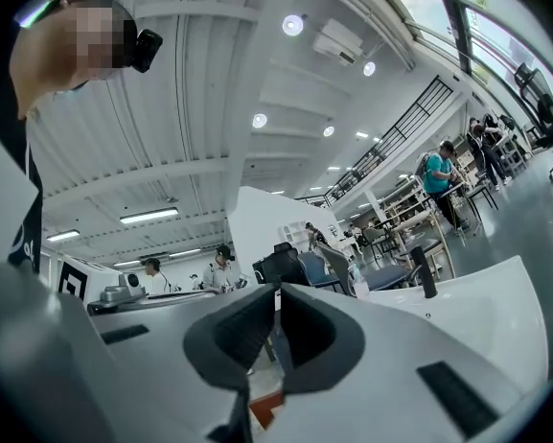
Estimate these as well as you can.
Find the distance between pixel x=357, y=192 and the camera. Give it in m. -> 5.53
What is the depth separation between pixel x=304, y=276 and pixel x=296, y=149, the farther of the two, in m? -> 4.23
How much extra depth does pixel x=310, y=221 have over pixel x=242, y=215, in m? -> 1.09
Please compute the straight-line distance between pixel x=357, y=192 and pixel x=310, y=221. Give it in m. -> 2.69
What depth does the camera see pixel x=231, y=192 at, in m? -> 2.67
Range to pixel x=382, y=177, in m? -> 4.58
